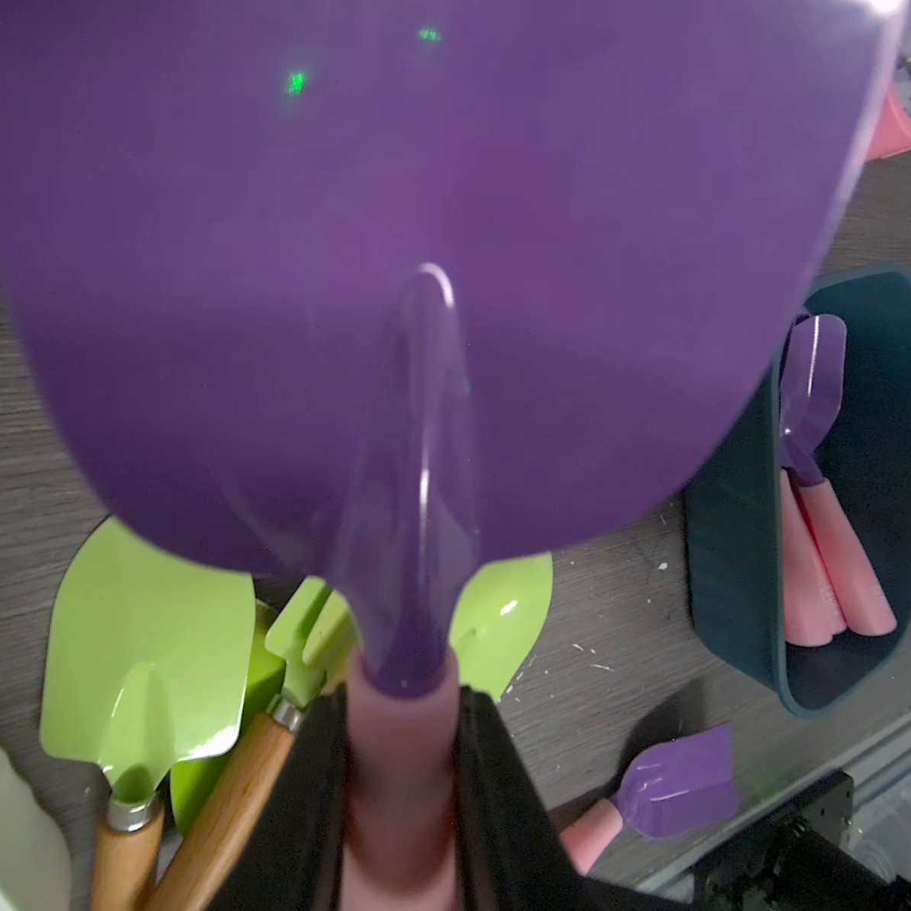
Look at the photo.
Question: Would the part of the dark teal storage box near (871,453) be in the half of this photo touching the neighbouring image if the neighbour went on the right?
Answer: yes

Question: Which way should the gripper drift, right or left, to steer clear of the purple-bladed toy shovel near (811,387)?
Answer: left

